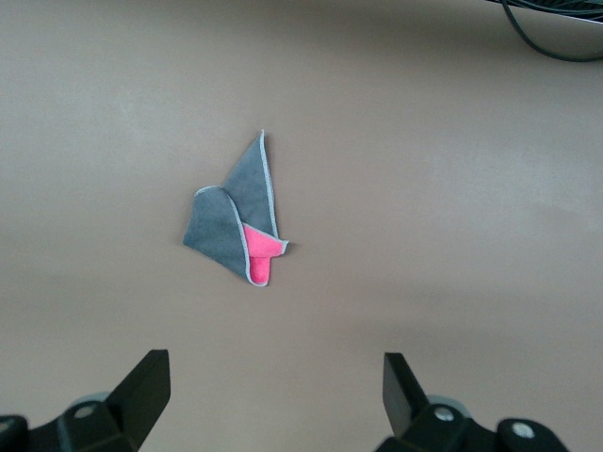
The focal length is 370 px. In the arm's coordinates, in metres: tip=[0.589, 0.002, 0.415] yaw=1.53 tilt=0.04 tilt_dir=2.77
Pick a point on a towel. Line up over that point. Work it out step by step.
Towel: at (231, 228)
Where the gripper would land: (291, 245)
Error right in the image: about -0.090 m
Error up in the image: about 0.029 m
Image right, in the arm's axes = (cos(yaw), sin(yaw)) = (cos(1.53), sin(1.53)) = (0.041, 0.999)
Image up, in the arm's axes = (-sin(yaw), cos(yaw)) = (-0.999, 0.041)
Move = error right * image right + error up * image up = -0.090 * (0.041, 0.999) + 0.029 * (-0.999, 0.041) = (-0.033, -0.089) m
Goal = tip + move = (0.589, 0.002) + (-0.033, -0.089) = (0.556, -0.087) m
Distance to move = sqrt((-0.033)^2 + (-0.089)^2) = 0.095 m
Already lined up (within 0.02 m)? 0.095 >= 0.02, so no
